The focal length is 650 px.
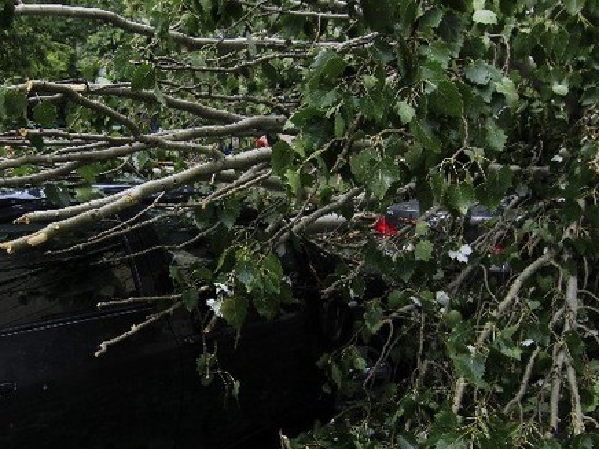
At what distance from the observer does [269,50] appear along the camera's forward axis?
14.6ft

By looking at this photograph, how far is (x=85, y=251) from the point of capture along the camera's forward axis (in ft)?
8.85

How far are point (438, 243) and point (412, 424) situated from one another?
1144mm

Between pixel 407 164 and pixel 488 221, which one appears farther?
pixel 488 221

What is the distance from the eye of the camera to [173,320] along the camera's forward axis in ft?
9.40

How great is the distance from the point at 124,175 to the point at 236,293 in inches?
53.1

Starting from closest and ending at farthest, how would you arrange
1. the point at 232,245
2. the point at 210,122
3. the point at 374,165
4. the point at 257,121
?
the point at 374,165 → the point at 232,245 → the point at 257,121 → the point at 210,122

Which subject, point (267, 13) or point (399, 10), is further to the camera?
point (267, 13)

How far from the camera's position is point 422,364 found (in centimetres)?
344

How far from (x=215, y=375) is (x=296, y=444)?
592 millimetres

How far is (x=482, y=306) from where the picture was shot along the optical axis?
11.3 feet

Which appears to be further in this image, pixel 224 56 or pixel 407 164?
pixel 224 56

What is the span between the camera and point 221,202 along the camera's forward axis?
3071 mm

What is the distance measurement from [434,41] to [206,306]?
155cm

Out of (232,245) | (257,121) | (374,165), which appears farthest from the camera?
(257,121)

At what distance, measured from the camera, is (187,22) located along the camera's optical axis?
3.96m

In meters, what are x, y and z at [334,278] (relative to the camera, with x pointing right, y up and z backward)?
(0.18, -0.29, -3.60)

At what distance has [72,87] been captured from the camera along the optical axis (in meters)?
2.53

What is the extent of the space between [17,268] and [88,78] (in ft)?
3.85

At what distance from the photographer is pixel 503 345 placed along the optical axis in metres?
2.89

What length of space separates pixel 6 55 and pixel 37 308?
27.0ft

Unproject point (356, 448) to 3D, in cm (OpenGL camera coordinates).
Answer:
(26, -108, -326)

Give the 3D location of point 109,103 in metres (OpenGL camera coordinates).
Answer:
(-1.19, 0.76, -3.94)
